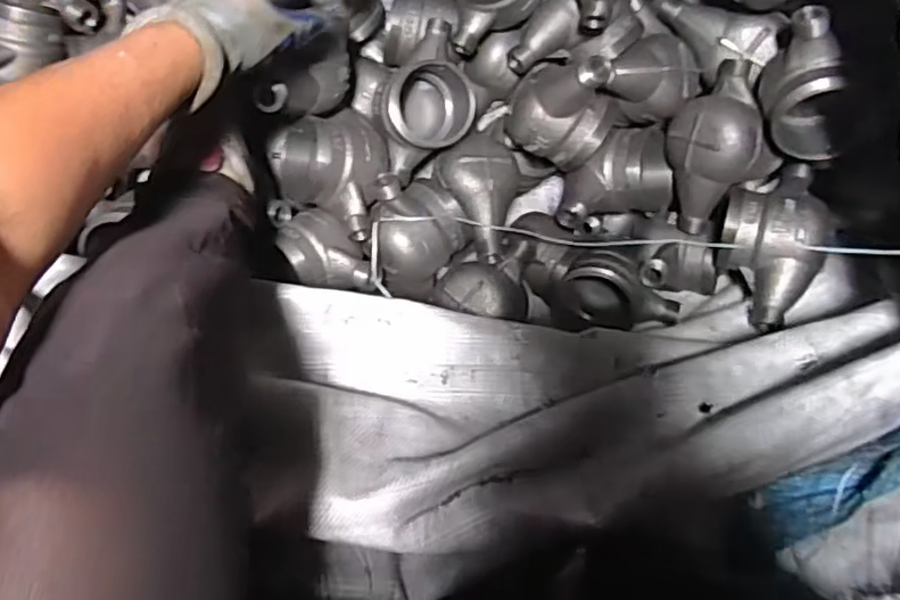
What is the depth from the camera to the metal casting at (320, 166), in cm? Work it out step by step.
Edge pixels: (273, 133), (380, 193)
Physical size across the line of sight ~ 11.3 cm
Apparent size = sqrt((380 - 273)**2 + (193 - 133)**2) = 123 px
Focal length ~ 670 px
Distance = focal length * physical size / apparent size = 670 * 11.3 / 123 = 61.6 cm
